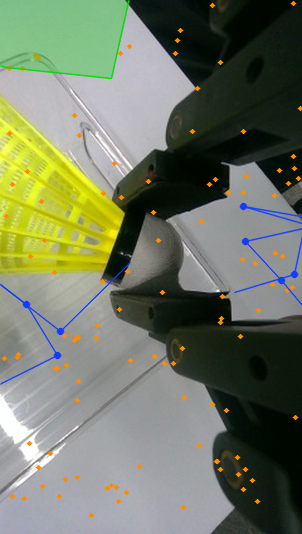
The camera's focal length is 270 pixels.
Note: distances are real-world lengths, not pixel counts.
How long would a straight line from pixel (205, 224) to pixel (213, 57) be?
~214 millimetres

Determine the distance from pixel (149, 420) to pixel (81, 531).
~70 millimetres

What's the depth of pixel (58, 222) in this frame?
~82 millimetres

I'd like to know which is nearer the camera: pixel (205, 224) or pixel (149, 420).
pixel (149, 420)

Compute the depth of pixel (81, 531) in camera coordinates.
~159 millimetres

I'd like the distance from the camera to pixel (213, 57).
~295 millimetres

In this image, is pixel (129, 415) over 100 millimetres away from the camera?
yes

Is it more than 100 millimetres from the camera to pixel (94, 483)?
yes

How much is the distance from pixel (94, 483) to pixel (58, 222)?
~167 millimetres

